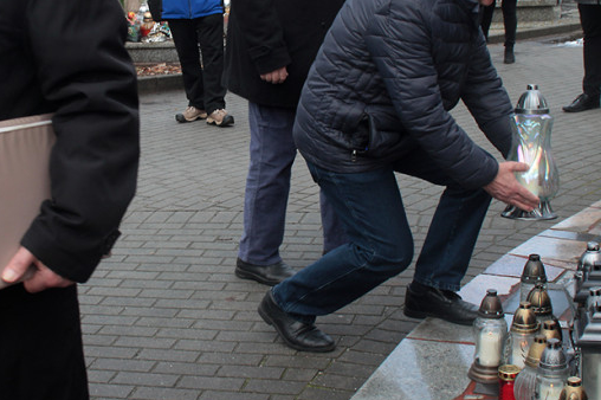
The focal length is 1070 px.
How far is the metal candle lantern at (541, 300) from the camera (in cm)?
369.7
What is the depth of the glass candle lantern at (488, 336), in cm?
363.5
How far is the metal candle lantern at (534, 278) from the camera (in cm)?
406.2
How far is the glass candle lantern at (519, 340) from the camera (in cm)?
356.4
